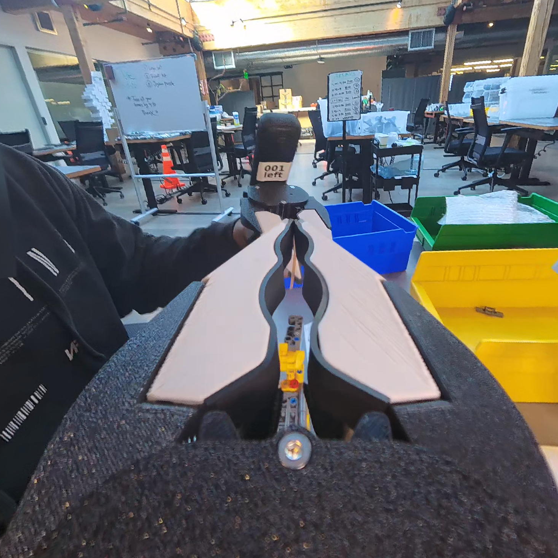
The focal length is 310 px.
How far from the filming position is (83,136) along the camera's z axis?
3834mm

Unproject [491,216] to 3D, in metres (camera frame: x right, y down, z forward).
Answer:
(0.456, -0.138, 0.612)

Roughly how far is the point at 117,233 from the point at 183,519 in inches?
18.04

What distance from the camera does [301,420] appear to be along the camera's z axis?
9.65 inches

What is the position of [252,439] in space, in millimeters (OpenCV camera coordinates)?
(-22, 146, 302)

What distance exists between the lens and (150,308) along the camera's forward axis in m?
0.493

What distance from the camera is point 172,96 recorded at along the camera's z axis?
2.686m

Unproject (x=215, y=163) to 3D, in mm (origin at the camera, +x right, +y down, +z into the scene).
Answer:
(-604, -1150, 2938)

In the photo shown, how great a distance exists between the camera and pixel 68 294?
35.4cm

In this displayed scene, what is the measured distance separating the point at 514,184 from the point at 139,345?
431.7 centimetres

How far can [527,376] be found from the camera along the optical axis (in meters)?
0.322

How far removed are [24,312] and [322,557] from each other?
350mm

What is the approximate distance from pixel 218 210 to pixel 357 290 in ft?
11.835

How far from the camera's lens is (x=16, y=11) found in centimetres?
468.7

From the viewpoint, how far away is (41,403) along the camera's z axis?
30.4 cm

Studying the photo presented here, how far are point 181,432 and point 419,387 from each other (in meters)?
0.049

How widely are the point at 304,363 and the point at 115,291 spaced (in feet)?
0.930

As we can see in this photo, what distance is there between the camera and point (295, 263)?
0.261 meters
